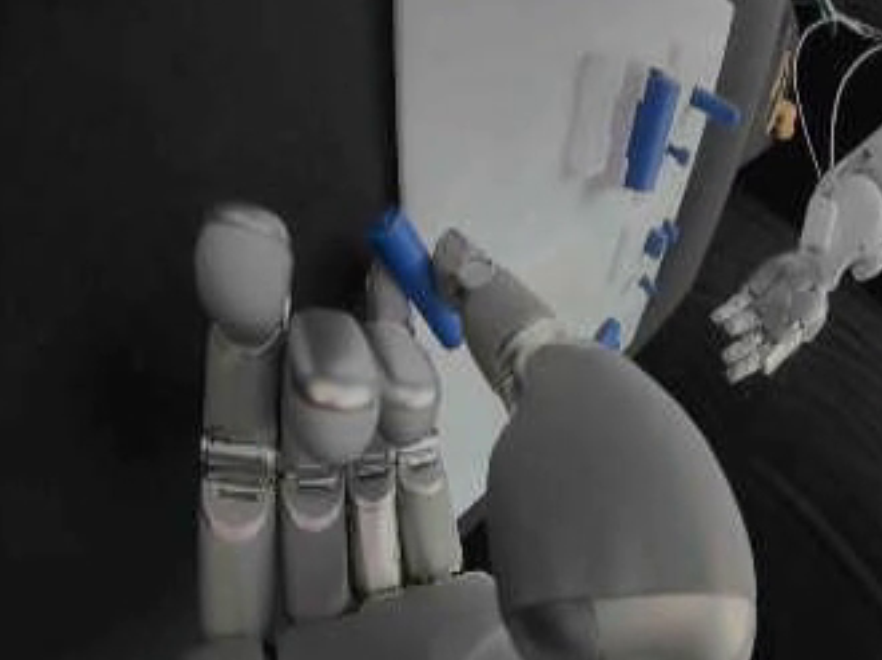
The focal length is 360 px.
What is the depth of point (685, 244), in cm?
49.5
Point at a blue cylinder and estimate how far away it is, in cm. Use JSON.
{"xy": [656, 116], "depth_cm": 17.1}
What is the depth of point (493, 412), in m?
0.274
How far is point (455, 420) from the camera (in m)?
0.235
